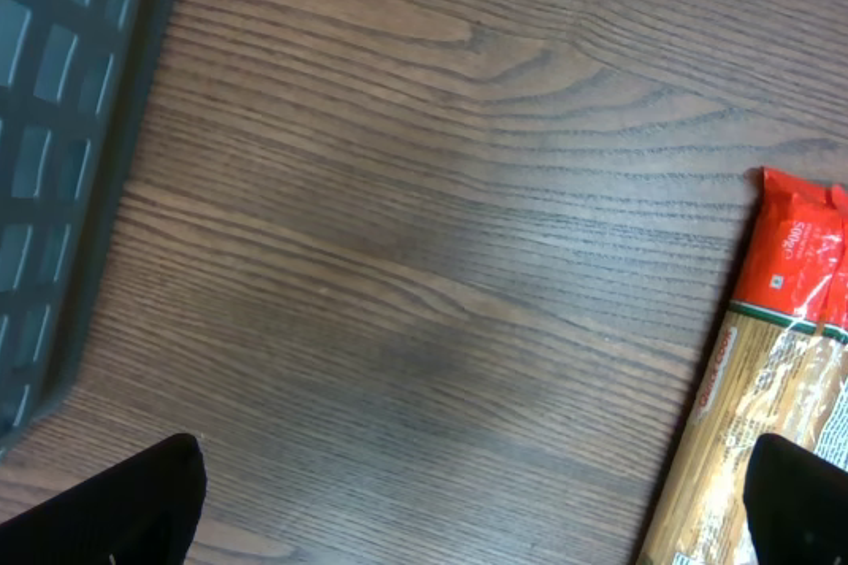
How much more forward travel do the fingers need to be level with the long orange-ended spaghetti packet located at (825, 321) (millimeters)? 123
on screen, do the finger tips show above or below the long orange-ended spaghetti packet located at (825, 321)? below
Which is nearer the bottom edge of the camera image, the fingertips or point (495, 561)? point (495, 561)
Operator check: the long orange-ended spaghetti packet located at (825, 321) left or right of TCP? right
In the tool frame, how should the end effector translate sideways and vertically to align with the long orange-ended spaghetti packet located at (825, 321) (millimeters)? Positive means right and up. (159, -42)
